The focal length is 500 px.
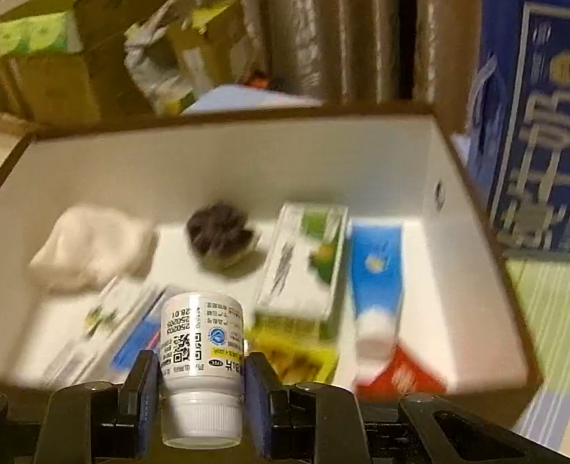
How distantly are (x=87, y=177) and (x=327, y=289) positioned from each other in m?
0.227

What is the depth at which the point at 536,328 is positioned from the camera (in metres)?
0.352

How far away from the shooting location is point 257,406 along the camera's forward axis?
107 mm

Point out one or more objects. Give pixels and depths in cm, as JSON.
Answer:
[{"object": "small white pill bottle", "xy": [202, 357], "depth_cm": 12.2}]

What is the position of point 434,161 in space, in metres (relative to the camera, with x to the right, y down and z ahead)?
(0.117, -0.055, 0.382)

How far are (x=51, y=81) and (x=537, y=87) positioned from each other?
3.726 ft

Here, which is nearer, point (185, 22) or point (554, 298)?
point (554, 298)

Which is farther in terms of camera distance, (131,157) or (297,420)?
(131,157)

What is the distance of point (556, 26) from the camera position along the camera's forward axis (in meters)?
0.269

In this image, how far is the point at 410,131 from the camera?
1.269 ft

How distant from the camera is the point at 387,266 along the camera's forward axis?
1.310 ft

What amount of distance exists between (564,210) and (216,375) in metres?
0.346

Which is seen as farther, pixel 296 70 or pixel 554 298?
pixel 296 70

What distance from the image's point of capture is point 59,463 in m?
0.063

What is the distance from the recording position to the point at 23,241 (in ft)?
1.233

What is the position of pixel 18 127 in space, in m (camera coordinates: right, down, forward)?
(-0.725, -0.296, 1.242)

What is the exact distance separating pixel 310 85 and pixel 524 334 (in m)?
1.620

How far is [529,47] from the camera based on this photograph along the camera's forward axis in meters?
0.283
